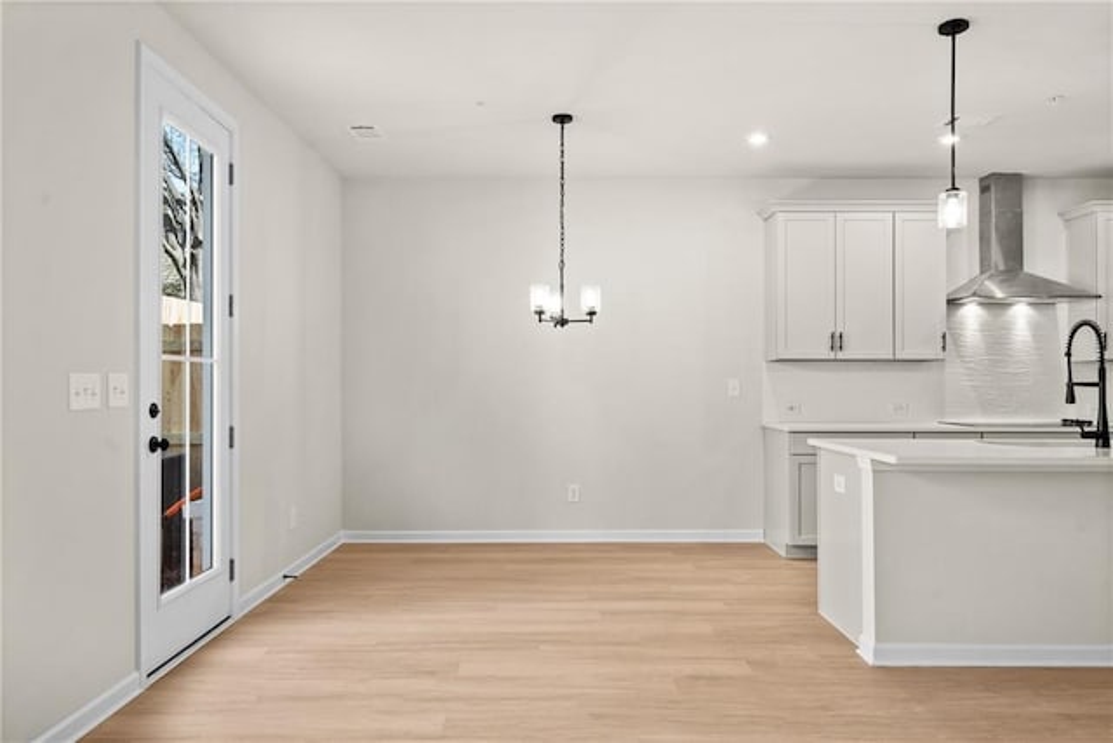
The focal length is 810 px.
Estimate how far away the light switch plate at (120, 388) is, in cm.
286.1
